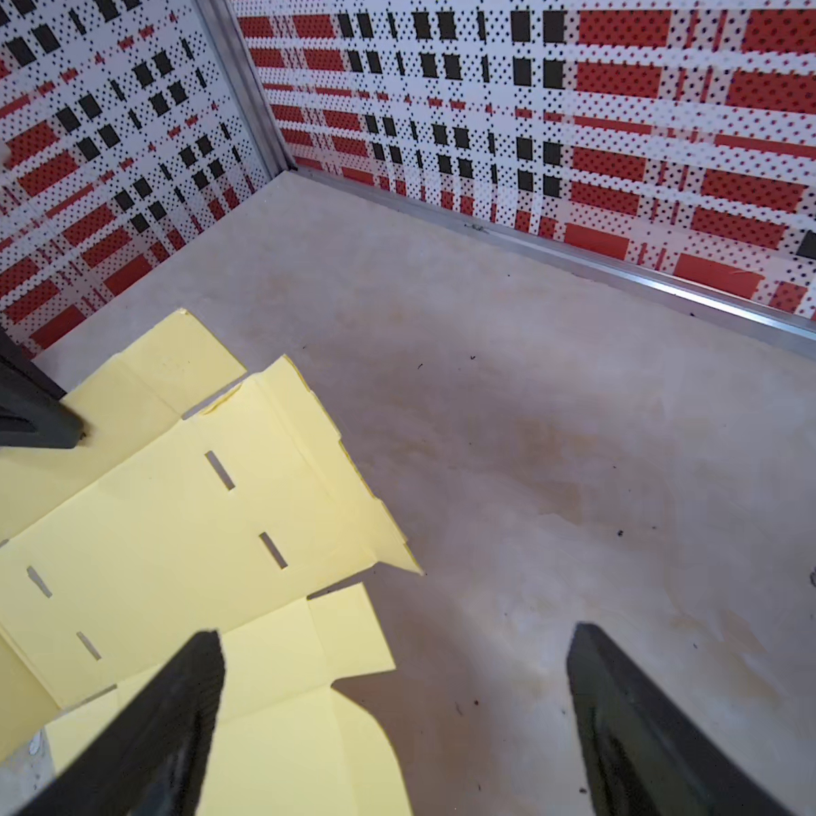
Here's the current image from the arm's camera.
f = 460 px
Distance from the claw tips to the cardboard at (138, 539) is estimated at 19.1 centimeters.
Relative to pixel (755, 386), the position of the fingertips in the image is lower.
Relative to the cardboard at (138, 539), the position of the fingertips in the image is lower.
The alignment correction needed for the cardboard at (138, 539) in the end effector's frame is 12.7 centimeters to the left and 7.9 centimeters down.
